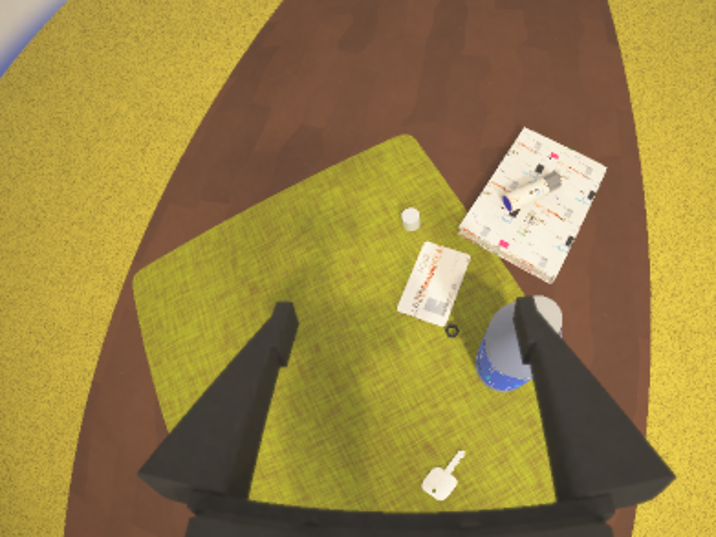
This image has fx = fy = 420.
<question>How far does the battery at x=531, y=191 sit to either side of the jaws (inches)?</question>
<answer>right by 5.0 in</answer>
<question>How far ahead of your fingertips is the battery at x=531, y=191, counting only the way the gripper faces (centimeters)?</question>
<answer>approximately 29.3 cm</answer>
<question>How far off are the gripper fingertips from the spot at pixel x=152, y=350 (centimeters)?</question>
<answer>approximately 43.2 cm</answer>
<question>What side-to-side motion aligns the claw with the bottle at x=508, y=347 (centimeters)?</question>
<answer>right by 6.5 cm</answer>
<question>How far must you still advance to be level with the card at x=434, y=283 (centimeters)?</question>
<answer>approximately 23.3 cm</answer>
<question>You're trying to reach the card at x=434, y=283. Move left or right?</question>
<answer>right</answer>
